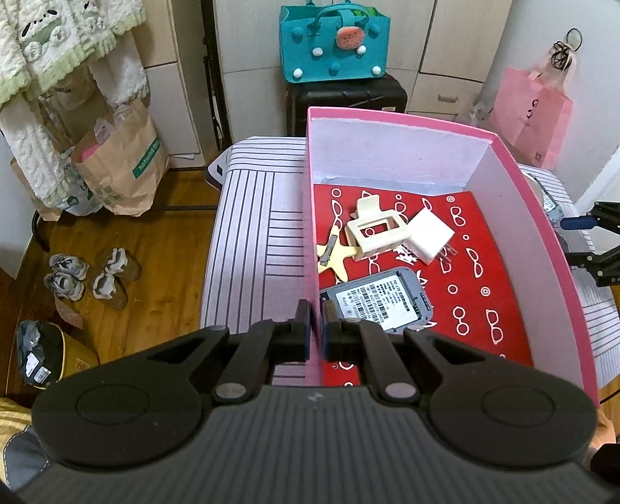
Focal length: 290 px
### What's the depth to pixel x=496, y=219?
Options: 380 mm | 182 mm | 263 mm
263 mm

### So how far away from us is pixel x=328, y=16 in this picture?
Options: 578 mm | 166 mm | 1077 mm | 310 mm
578 mm

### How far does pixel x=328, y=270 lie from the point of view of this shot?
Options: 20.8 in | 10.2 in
10.2 in

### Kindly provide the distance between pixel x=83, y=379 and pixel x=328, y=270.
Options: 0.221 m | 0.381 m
0.221 m

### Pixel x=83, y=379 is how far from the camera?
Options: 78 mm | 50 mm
50 mm

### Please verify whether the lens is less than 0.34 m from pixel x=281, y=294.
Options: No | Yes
Yes

